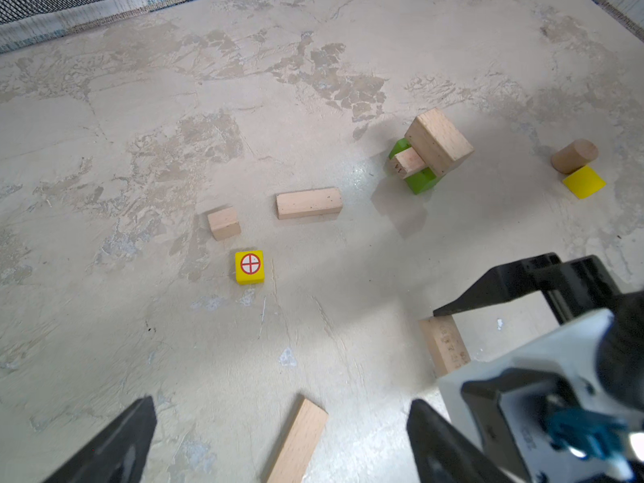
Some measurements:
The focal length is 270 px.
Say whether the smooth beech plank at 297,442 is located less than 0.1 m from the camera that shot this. no
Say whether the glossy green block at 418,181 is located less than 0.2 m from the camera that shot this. no
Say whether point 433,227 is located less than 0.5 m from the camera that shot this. yes
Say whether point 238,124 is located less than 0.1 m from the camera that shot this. no
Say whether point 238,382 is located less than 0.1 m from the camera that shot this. no
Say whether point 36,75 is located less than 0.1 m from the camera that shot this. no
